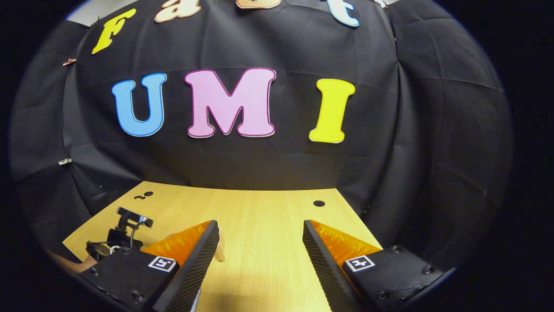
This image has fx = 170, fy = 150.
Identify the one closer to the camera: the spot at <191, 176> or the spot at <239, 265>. the spot at <239, 265>
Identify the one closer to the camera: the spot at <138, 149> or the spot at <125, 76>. the spot at <125, 76>
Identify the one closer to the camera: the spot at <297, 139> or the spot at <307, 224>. the spot at <307, 224>
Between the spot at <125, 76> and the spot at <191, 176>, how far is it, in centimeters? around 63.6 cm
